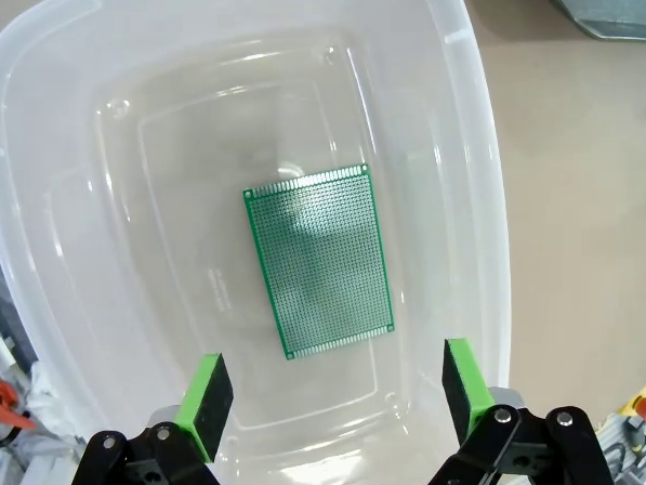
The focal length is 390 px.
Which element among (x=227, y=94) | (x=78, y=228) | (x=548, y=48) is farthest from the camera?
(x=548, y=48)

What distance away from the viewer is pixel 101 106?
8.03 inches

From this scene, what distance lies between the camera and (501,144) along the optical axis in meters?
0.263

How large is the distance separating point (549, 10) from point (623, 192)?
0.186 m

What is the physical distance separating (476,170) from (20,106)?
0.205m

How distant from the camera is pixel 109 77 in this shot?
19.8 cm

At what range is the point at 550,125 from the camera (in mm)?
268

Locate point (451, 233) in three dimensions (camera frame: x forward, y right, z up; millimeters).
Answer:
(200, 68, 5)

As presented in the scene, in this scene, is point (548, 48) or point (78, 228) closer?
point (78, 228)

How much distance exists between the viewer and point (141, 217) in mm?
226

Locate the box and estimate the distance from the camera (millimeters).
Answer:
[484,196], 161 millimeters

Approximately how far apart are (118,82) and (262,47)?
0.298ft

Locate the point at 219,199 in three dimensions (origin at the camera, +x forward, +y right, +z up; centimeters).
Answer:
(23.4, -6.4, 2.6)

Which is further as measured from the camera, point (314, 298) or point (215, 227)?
point (314, 298)

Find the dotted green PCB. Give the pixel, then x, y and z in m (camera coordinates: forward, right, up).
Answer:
[319, 261], at (0.254, -0.002, -0.012)

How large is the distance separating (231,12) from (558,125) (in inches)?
10.15

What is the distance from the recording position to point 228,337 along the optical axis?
256 millimetres

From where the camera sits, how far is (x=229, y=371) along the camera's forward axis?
0.861ft

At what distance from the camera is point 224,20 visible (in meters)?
0.183
